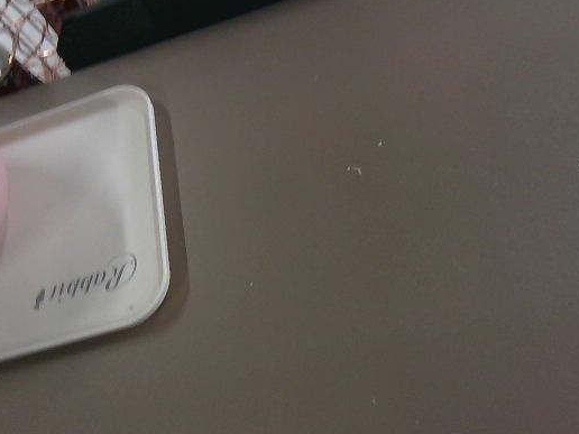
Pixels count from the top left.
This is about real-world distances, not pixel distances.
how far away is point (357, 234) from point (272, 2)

Close to 23.8 centimetres.

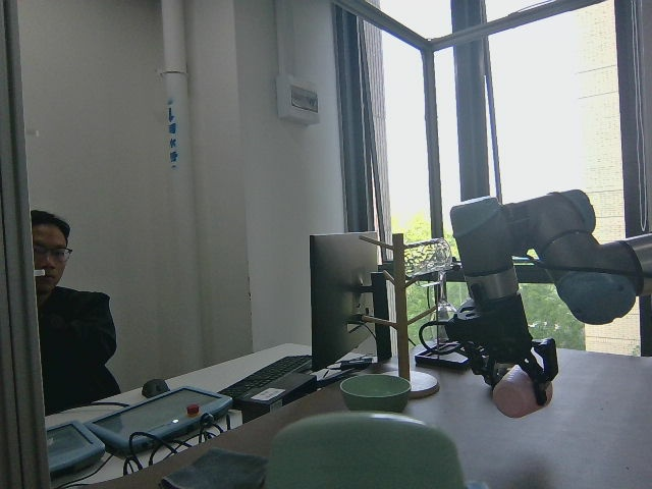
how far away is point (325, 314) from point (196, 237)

Close to 179.7 centimetres.

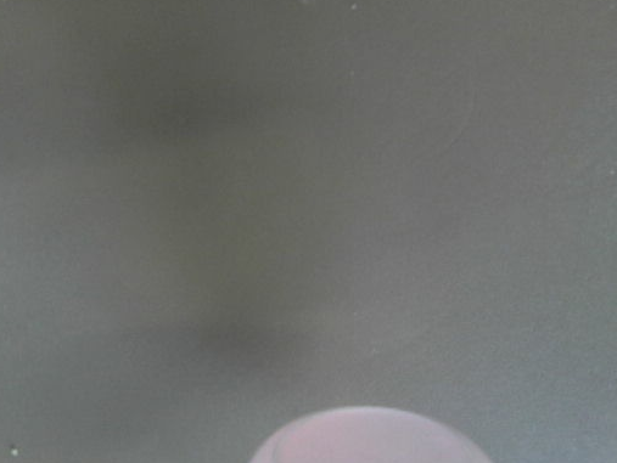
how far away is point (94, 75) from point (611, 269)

Close to 19.4 centimetres.

